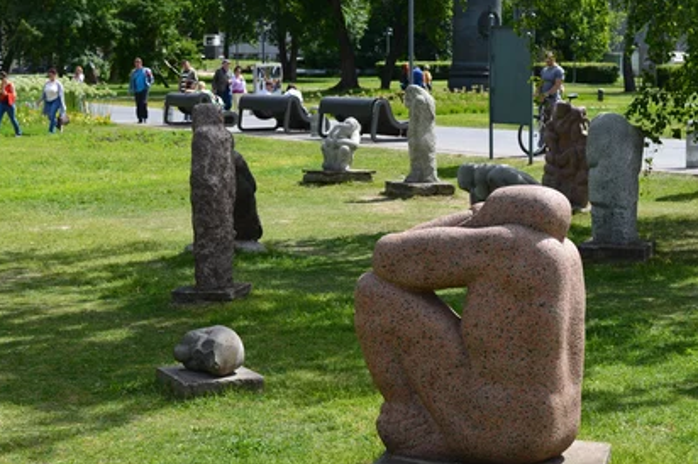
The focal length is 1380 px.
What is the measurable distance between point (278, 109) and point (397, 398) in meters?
27.6

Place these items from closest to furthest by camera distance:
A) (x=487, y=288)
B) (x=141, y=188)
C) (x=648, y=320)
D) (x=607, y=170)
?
(x=487, y=288) < (x=648, y=320) < (x=607, y=170) < (x=141, y=188)

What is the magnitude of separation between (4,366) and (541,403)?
16.9 ft

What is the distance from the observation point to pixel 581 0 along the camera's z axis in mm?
16308

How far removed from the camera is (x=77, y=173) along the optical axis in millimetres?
24567

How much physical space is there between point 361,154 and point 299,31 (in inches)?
1153

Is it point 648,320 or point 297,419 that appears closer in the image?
point 297,419

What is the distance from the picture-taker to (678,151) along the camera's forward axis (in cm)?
2647

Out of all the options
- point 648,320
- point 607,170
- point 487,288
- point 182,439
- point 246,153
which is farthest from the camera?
point 246,153

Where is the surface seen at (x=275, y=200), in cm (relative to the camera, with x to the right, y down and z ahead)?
(-109, -46, 2036)

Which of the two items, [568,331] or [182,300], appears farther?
[182,300]

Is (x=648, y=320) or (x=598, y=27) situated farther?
(x=598, y=27)

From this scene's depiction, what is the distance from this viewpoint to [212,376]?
9.09m

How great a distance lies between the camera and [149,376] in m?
9.71

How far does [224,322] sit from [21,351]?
1.70 metres

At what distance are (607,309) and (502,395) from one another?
18.2ft

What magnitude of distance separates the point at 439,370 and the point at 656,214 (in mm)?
12106

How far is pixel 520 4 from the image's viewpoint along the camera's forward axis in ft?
54.6

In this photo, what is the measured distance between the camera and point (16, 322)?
12.0 m

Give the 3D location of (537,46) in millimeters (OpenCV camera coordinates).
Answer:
(2553, -2508, 18493)

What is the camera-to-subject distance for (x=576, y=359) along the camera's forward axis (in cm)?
665

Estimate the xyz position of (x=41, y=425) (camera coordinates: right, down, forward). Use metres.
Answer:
(-1.89, 1.19, 8.53)

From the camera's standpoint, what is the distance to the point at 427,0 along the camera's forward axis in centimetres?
5032
